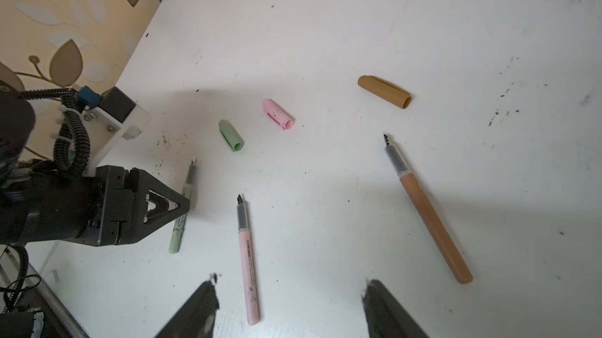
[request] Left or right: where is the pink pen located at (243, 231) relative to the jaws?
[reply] left
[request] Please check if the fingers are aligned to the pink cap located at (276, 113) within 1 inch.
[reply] yes
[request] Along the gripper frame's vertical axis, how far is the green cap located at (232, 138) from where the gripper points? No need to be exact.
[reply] down 1 inch
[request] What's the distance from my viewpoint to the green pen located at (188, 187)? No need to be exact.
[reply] 13 inches
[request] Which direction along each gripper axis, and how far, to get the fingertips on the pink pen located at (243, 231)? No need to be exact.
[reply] left 2 inches, then down 3 inches, then forward 5 inches
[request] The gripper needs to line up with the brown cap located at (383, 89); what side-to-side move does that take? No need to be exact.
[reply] right 4 inches
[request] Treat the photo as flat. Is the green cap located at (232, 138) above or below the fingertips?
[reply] above
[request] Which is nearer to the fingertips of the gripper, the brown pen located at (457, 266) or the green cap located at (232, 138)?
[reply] the brown pen
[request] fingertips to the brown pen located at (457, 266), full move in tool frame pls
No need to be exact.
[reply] right 5 inches, then down 2 inches, then forward 2 inches
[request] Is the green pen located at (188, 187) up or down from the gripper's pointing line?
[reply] down
